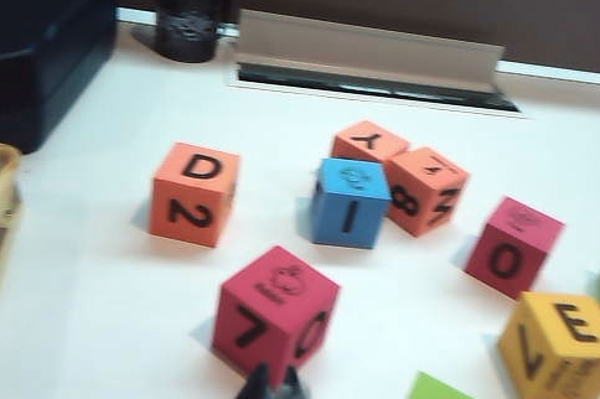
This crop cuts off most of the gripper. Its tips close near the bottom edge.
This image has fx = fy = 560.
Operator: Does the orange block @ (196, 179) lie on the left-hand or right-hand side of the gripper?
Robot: Left.
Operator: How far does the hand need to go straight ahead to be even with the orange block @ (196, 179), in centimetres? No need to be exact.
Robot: 27 cm.
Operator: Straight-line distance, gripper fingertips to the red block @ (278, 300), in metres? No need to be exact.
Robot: 0.22 m.
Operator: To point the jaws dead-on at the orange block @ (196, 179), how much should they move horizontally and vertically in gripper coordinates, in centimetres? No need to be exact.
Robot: Left 9 cm, down 12 cm.
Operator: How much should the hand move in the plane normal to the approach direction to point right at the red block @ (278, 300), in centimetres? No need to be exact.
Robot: Left 2 cm, down 14 cm.
